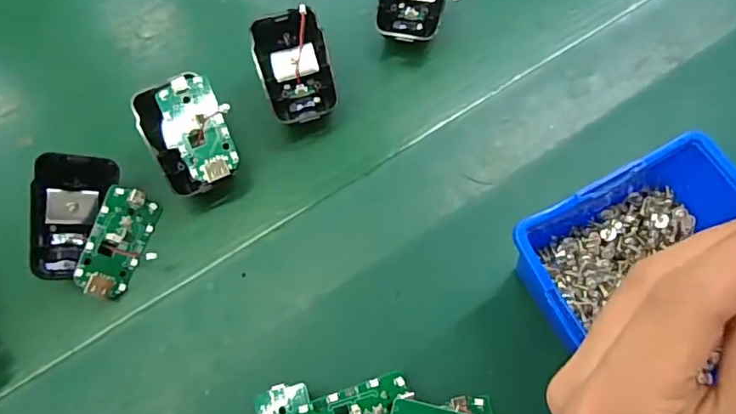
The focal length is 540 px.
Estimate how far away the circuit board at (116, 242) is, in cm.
31.3
